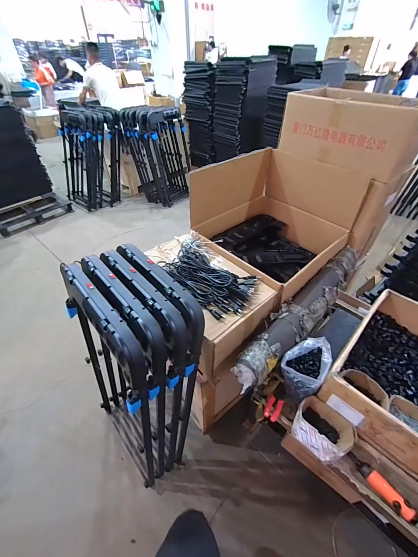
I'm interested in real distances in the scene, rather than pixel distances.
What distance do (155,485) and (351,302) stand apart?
131.4cm

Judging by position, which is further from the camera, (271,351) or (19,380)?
(19,380)

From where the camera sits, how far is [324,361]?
0.848 m

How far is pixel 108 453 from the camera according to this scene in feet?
4.462

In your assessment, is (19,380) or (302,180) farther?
(19,380)

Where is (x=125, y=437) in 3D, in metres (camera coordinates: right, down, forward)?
(-0.453, 0.864, 1.389)

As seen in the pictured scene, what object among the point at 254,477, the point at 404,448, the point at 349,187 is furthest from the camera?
the point at 254,477

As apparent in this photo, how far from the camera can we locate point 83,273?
814 mm

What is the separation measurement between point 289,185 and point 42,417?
187.6 centimetres

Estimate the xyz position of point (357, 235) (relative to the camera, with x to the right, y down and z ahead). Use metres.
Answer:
(0.722, -0.210, 1.250)

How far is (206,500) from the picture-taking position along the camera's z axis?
120.7 cm

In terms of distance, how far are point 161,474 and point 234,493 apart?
36.6 cm

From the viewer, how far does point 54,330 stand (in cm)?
165.4

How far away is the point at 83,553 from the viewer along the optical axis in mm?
1118

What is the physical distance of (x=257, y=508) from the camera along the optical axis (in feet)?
3.953

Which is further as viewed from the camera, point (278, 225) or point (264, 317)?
point (278, 225)

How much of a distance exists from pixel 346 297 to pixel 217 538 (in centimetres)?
123.6

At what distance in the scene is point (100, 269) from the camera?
830mm

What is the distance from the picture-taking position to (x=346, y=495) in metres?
1.073

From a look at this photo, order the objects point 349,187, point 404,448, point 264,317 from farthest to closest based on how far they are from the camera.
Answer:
point 349,187 > point 264,317 > point 404,448

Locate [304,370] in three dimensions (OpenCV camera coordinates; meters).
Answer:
(0.332, 0.319, 0.889)

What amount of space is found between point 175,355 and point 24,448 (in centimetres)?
124.7

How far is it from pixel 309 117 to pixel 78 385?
1871 millimetres
